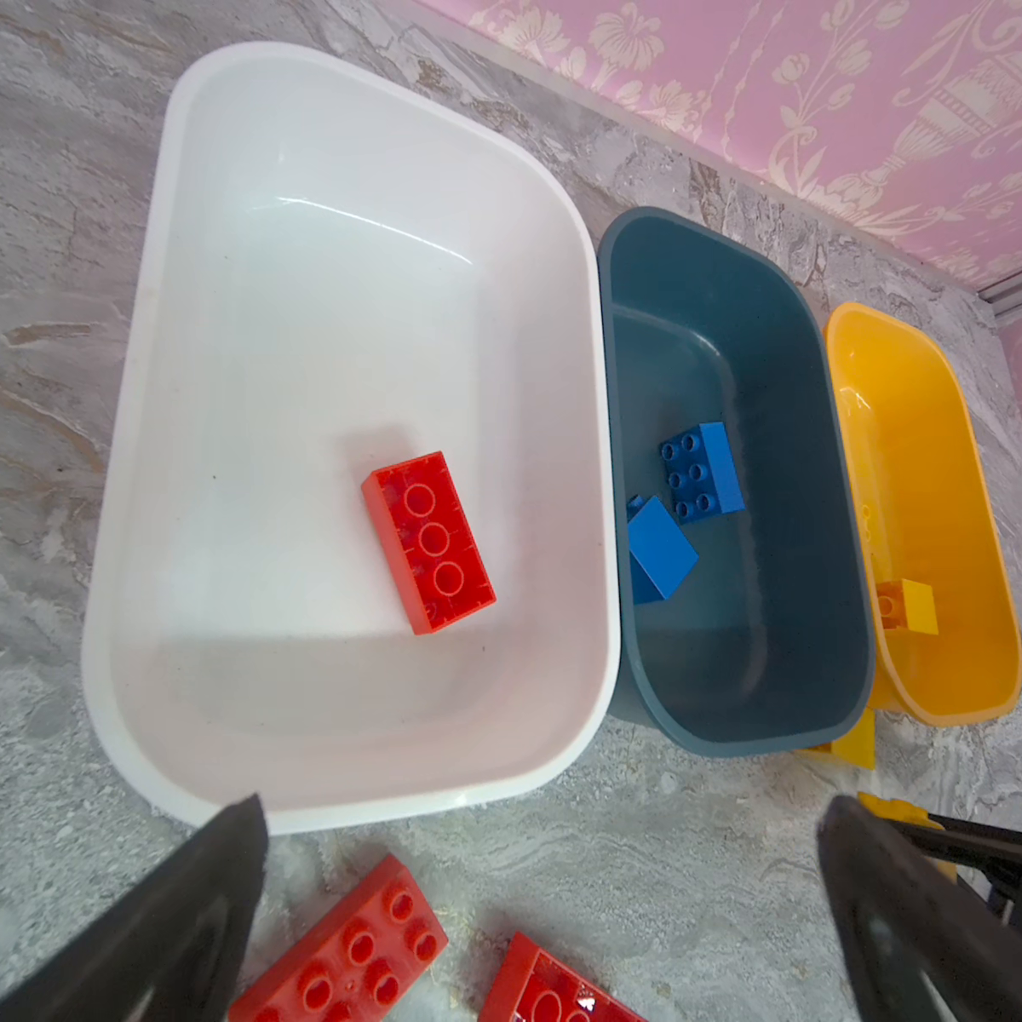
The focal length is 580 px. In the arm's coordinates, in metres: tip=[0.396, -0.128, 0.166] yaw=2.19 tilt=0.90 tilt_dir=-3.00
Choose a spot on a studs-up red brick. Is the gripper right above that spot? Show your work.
Studs-up red brick: pixel (410, 495)
Going straight down, the gripper lands at: (356, 762)
Error right in the image ≈ 0.017 m
Error up in the image ≈ 0.094 m
Image right, in the arm's axes = (cos(yaw), sin(yaw)) = (cos(2.19), sin(2.19)) = (-0.580, 0.814)
Image up, in the arm's axes = (-sin(yaw), cos(yaw)) = (-0.814, -0.580)
Move = error right × image right + error up × image up = 0.017 × (-0.580, 0.814) + 0.094 × (-0.814, -0.580) = (-0.086, -0.041) m
New position = tip + move = (0.396, -0.128) + (-0.086, -0.041) = (0.310, -0.169) m
Distance to move = √((-0.086)² + (-0.041)²) = 0.095 m
Lined up (within 0.02 m)? 0.095 ≥ 0.02, so no
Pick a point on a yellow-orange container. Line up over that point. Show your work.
Yellow-orange container: pixel (950, 679)
Going straight down, the gripper lands at: (356, 762)
Error right in the image ≈ 0.396 m
Error up in the image ≈ 0.027 m
Image right, in the arm's axes = (cos(yaw), sin(yaw)) = (cos(2.19), sin(2.19)) = (-0.580, 0.814)
Image up, in the arm's axes = (-sin(yaw), cos(yaw)) = (-0.814, -0.580)
Move = error right × image right + error up × image up = 0.396 × (-0.580, 0.814) + 0.027 × (-0.814, -0.580) = (-0.252, 0.307) m
New position = tip + move = (0.396, -0.128) + (-0.252, 0.307) = (0.144, 0.179) m
Distance to move = √((-0.252)² + 0.307²) = 0.397 m
Lined up already (within 0.02 m)? 0.397 ≥ 0.02, so no
